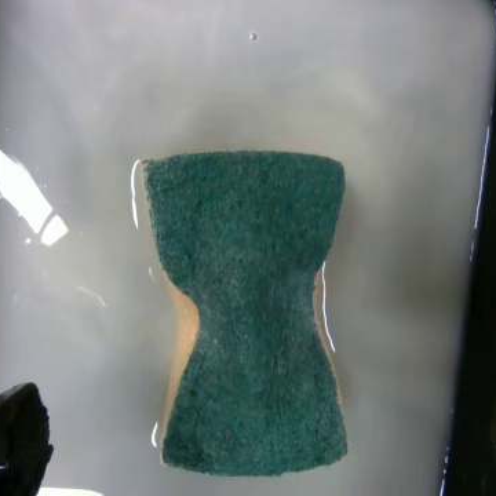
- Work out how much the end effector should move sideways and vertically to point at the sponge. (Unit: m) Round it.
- 0.01 m left; 0.03 m up
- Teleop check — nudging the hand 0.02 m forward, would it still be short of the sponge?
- Yes
